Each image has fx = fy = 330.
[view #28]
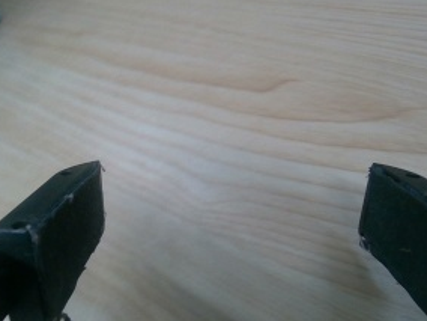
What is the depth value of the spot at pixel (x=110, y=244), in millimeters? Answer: about 119 millimeters
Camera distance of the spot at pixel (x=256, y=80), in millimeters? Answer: about 162 millimeters
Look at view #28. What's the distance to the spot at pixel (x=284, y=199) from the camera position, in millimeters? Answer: about 123 millimeters
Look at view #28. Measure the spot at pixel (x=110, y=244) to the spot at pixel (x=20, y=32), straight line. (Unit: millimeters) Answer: about 177 millimeters
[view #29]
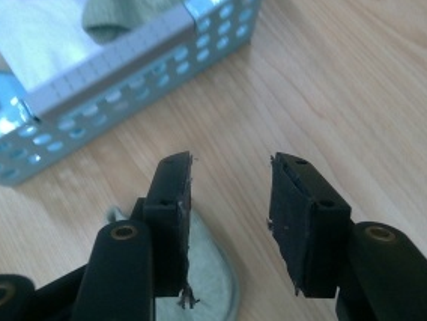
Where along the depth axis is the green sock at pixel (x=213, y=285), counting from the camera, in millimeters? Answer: about 190 millimeters
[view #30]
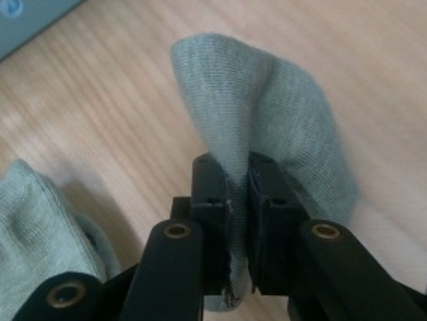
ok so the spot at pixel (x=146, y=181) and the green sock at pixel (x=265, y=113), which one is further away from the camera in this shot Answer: the spot at pixel (x=146, y=181)
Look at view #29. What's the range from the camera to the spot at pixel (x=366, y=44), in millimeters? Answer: about 233 millimeters
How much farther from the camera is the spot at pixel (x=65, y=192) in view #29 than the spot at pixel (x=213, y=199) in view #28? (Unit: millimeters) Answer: 77 millimeters
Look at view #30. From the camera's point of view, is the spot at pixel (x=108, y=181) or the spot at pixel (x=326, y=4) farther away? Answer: the spot at pixel (x=326, y=4)
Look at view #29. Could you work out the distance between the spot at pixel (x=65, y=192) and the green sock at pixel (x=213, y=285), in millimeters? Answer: about 109 millimeters
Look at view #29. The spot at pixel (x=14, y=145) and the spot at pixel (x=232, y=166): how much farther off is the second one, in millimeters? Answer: about 50 millimeters
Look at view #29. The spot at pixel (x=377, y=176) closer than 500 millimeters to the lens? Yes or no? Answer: yes
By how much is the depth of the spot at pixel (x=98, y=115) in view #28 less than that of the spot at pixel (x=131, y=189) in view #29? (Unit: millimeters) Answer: 45 millimeters
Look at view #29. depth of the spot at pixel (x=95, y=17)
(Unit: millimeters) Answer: about 187 millimeters
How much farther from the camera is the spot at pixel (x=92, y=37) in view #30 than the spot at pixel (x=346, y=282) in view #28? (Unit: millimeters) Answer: 54 millimeters
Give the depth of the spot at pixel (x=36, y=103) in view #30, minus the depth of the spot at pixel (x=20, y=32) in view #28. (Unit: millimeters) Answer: -66 millimeters
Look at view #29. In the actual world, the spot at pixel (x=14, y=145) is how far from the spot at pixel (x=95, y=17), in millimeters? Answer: about 86 millimeters
